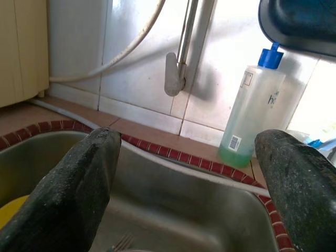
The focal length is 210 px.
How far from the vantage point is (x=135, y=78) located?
0.436 metres

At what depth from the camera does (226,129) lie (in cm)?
39.0

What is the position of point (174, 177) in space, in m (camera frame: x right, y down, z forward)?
(0.010, 0.097, 0.377)

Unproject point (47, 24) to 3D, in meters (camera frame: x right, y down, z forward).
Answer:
(-0.254, -0.206, 0.435)

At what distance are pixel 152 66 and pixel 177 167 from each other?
204mm

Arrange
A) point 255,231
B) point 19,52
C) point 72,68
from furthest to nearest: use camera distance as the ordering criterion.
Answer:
point 72,68 > point 19,52 > point 255,231

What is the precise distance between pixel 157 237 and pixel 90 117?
273mm

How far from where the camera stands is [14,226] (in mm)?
49

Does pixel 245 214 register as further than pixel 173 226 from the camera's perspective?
No

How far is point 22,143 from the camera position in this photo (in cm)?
33.6

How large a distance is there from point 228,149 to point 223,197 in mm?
85

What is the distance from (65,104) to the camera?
46.7cm

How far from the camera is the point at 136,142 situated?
39.6cm

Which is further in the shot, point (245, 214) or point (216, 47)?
point (216, 47)

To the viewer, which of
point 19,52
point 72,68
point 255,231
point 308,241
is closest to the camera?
point 308,241

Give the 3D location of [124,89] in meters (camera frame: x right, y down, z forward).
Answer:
(-0.095, -0.073, 0.449)

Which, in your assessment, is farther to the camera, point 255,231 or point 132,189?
point 132,189

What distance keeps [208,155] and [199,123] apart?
0.071 meters

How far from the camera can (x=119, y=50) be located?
42.4 centimetres

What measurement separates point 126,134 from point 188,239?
232mm

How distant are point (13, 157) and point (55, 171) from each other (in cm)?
33.7

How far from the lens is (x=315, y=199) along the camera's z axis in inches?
2.42

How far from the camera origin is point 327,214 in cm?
5.8
